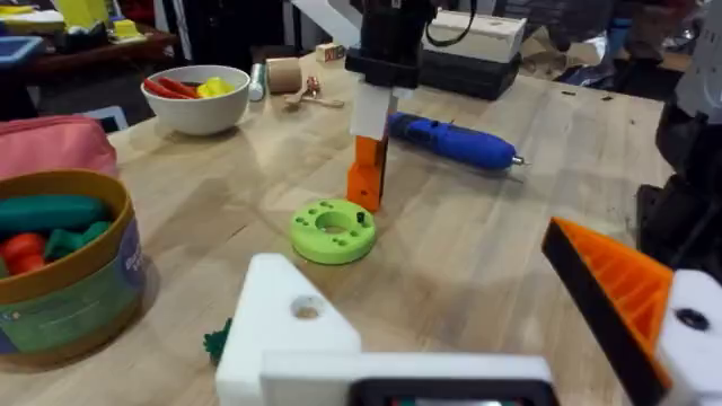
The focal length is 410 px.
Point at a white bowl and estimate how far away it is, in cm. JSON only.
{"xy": [201, 116], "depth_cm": 56.4}
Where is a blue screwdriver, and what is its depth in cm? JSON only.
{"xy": [477, 148], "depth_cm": 54.2}
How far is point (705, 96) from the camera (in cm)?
32.7
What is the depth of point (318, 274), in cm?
39.1
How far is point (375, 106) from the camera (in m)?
0.385
